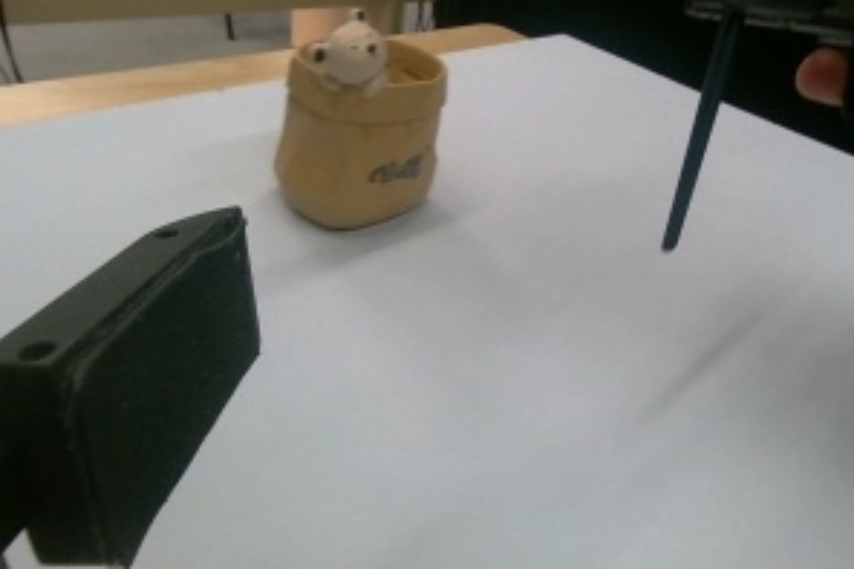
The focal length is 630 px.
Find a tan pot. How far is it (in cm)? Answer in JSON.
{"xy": [356, 142], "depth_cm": 29.2}
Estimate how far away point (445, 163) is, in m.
0.401
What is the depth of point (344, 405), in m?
0.229
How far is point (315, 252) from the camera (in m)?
0.300
